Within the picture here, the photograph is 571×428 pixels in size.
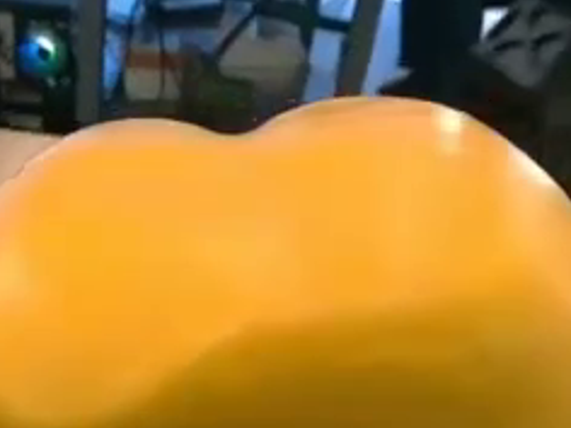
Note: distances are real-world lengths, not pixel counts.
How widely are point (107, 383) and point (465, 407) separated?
0.095 feet

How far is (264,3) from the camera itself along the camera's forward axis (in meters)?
2.696

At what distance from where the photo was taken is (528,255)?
0.069 meters

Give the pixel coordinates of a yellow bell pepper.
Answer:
[277, 402]

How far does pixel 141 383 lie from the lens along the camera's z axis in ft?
0.200

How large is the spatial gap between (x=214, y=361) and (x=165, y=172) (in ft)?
0.069

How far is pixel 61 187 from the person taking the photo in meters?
0.073

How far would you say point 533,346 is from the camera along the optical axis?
0.066 meters

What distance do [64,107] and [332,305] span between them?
81.21 inches

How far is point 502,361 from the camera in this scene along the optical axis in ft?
0.213

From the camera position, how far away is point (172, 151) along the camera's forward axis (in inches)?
3.03

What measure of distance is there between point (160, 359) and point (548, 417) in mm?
32

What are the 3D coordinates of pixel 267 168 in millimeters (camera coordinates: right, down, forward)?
(-2, -4, 75)

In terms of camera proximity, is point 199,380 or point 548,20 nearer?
point 199,380

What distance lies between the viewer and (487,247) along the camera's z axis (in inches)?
2.70

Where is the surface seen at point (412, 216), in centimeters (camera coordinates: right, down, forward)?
(1.1, 0.0, 7.0)

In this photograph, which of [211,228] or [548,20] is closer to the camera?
[211,228]
